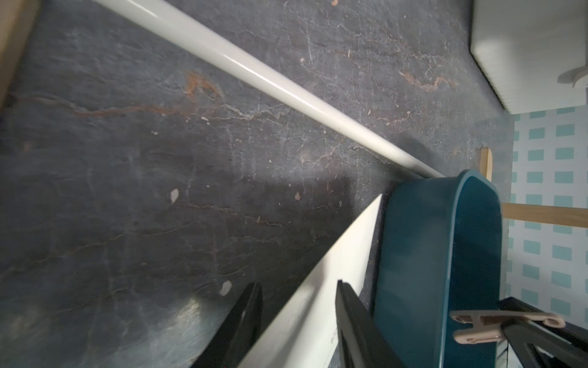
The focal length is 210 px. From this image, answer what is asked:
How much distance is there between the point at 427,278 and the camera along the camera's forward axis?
17.4 cm

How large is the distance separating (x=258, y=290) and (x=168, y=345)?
60mm

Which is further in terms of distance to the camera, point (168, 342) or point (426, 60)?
point (426, 60)

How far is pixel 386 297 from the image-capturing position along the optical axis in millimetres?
202

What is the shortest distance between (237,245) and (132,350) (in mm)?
62

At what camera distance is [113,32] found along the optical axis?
9.1 centimetres

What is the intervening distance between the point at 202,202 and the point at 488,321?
278 millimetres

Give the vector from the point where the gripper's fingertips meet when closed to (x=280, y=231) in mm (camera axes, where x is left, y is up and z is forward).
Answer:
(11, 16, 47)

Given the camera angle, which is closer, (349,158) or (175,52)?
(175,52)

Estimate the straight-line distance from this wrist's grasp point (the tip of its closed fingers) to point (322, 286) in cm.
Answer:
1.6

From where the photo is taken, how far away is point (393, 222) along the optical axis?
0.689 ft

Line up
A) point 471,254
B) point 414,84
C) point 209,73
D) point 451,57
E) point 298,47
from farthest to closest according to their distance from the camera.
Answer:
point 451,57
point 471,254
point 414,84
point 298,47
point 209,73

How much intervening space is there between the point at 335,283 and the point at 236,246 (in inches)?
2.42

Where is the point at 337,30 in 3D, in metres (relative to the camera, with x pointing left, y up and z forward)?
(-0.035, 0.118, 0.174)

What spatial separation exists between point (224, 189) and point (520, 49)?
1.645 feet

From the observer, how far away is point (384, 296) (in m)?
0.203

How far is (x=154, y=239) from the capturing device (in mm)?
101

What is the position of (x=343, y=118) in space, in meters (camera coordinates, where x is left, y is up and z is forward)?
(-0.033, 0.040, 0.146)

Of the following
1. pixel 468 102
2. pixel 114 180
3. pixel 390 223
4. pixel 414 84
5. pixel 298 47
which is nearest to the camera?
pixel 114 180

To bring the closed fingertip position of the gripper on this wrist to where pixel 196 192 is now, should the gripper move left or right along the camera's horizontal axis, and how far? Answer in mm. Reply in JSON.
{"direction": "left", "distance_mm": 55}

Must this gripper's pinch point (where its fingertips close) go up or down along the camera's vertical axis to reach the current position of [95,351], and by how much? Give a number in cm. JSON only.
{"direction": "down", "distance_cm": 2.0}

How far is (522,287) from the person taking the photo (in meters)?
0.554

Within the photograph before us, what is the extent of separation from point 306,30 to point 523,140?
80.9cm

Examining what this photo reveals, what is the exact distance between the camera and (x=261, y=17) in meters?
0.133

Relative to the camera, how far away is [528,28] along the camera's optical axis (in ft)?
0.994

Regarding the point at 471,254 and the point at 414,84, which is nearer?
the point at 414,84

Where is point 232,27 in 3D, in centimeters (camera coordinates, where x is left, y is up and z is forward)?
(3.8, 8.4, 12.2)
